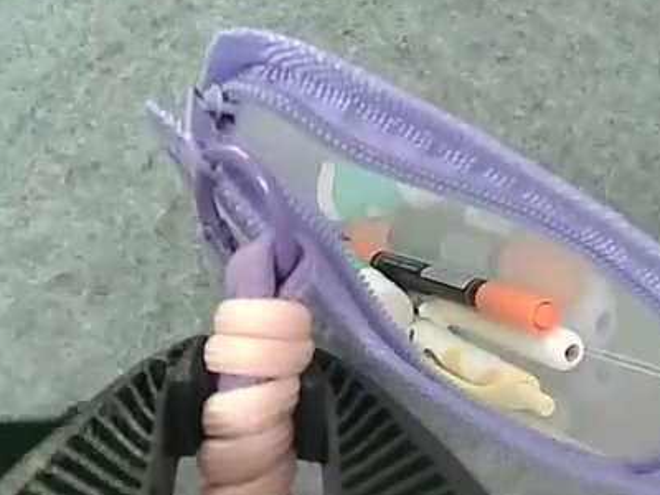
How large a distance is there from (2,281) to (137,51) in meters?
0.132

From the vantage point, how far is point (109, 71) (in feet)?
1.229

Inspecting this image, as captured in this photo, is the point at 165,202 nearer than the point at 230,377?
No

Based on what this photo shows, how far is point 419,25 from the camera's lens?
375 mm

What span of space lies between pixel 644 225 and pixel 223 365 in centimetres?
28.4

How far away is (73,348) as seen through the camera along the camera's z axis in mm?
336

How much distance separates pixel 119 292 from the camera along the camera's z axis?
1.123 ft

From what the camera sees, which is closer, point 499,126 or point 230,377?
point 230,377

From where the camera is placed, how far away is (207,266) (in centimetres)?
34.5

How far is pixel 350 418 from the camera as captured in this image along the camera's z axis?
0.360 feet

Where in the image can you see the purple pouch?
(619, 393)

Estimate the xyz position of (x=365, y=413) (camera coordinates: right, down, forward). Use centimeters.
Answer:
(0.5, 2.5, 11.2)

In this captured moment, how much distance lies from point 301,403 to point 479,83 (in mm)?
281

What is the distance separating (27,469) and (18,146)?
308mm

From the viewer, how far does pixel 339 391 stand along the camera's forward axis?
11.9 centimetres

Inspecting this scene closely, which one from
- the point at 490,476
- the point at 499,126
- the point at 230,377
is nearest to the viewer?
the point at 230,377

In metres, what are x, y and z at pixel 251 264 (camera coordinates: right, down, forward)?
(-0.013, 0.003, 0.121)

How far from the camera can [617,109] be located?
0.358m
